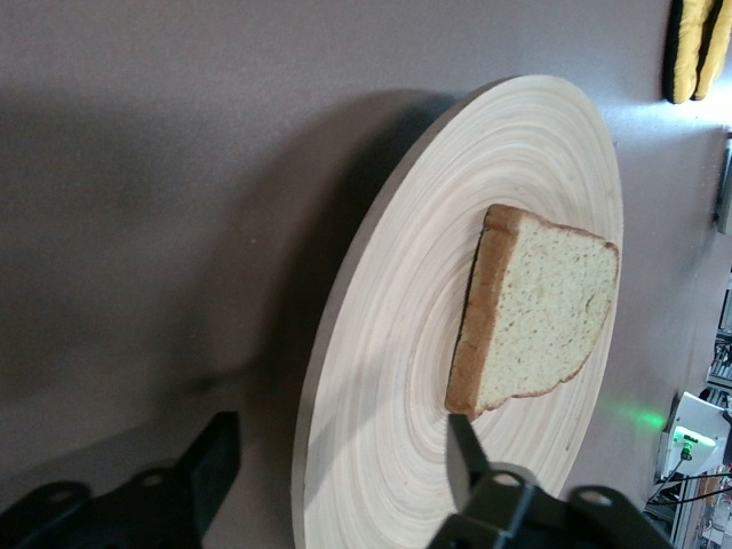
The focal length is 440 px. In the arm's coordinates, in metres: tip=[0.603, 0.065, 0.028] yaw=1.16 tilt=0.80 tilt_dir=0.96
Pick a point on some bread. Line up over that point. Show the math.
Bread: at (544, 308)
Where the gripper would land: (337, 444)
Offset right in the picture ≈ 0.161 m
Offset up in the picture ≈ 0.019 m
Picture right, in the arm's axes = (cos(yaw), sin(yaw)) = (cos(1.16), sin(1.16)) = (0.399, 0.917)
Picture up, in the arm's axes = (-sin(yaw), cos(yaw)) = (-0.917, 0.399)
Move = offset right × picture right + offset up × picture up = 0.161 × (0.399, 0.917) + 0.019 × (-0.917, 0.399) = (0.047, 0.155) m
Target = tip + move = (0.603, 0.065) + (0.047, 0.155) = (0.650, 0.220) m
Distance to move = √(0.047² + 0.155²) = 0.162 m
Lined up before the move (within 0.02 m)? 0.162 ≥ 0.02, so no
